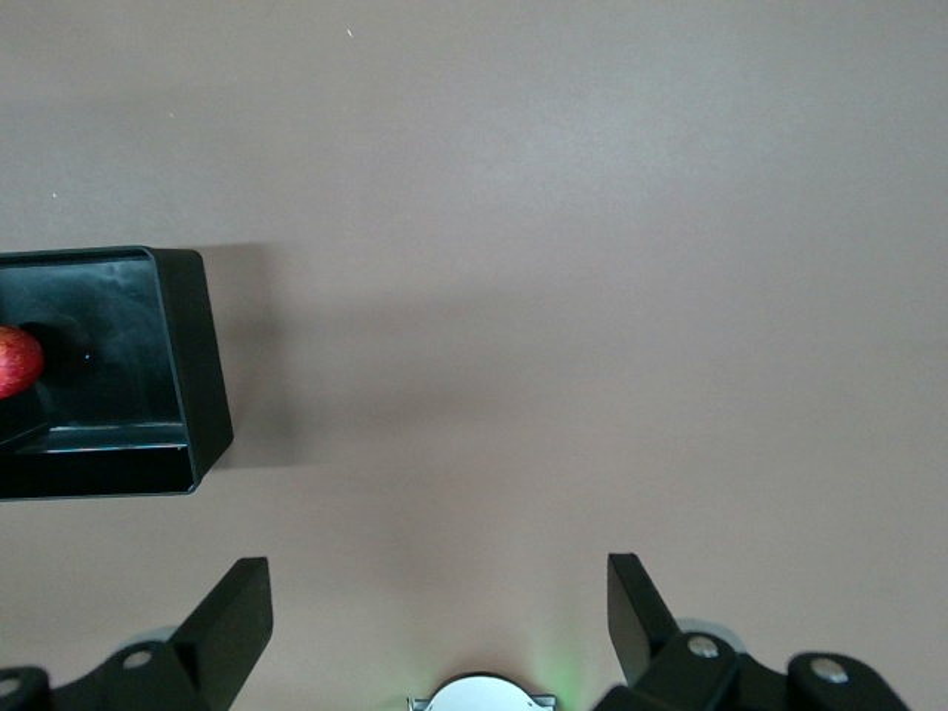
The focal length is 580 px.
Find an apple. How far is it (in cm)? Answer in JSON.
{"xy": [21, 351], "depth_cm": 58.9}
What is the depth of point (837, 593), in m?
0.666
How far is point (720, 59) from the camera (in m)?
0.537
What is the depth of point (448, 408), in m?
0.634
